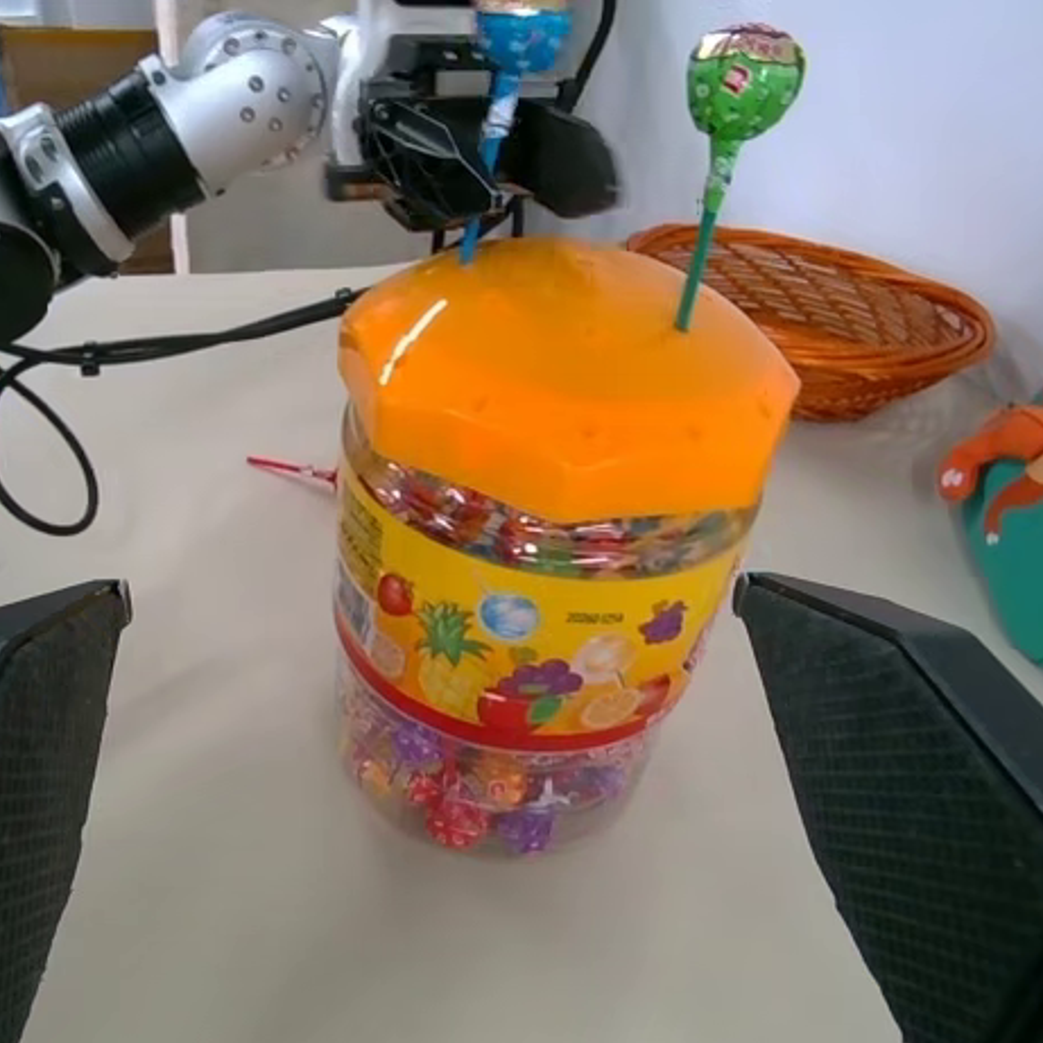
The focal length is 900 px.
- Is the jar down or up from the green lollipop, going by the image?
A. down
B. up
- A
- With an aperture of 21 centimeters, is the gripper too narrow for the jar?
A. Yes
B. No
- B
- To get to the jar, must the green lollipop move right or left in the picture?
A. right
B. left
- B
